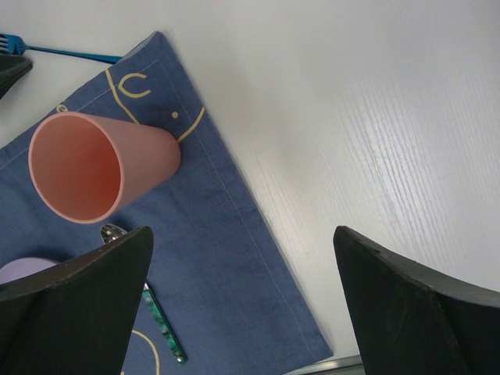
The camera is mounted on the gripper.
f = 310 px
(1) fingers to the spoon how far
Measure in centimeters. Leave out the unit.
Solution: 27.5
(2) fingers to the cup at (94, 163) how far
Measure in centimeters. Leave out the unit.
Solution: 21.8
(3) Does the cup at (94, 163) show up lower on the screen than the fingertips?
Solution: no
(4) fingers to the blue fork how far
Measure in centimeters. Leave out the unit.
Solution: 40.7
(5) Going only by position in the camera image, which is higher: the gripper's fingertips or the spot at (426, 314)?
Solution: the gripper's fingertips
